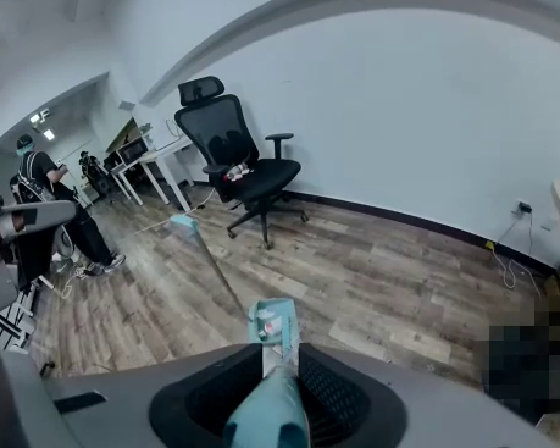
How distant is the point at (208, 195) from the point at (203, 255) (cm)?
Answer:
117.7
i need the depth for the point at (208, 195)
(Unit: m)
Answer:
2.389
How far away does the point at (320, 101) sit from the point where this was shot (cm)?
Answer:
111.3
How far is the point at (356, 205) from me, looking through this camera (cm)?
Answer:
142.8
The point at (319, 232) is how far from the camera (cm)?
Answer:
136.1
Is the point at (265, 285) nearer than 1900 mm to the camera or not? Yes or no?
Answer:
Yes
